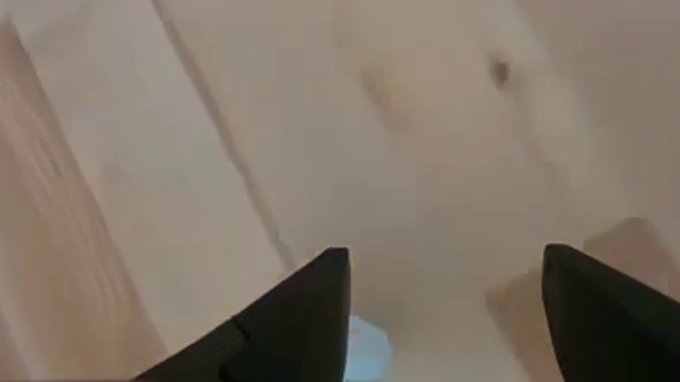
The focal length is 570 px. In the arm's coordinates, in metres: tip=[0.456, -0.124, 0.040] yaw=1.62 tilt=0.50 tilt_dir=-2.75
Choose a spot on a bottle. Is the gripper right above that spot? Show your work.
Bottle: at (365, 352)
Going straight down, the gripper lands at: (460, 264)
Gap right in the image ~ -0.026 m
Gap up in the image ~ -0.024 m
Image right, in the arm's axes = (cos(yaw), sin(yaw)) = (cos(1.62), sin(1.62)) = (-0.049, 0.999)
Image up, in the arm's axes = (-sin(yaw), cos(yaw)) = (-0.999, -0.049)
Move = gap right * image right + gap up * image up = -0.026 * (-0.049, 0.999) + (-0.024) * (-0.999, -0.049) = (0.025, -0.025) m
Goal = tip + move = (0.456, -0.124) + (0.025, -0.025) = (0.481, -0.149) m
Length of the move = sqrt(0.025**2 + (-0.025)**2) = 0.035 m
Lined up (within 0.02 m)? 0.035 >= 0.02, so no
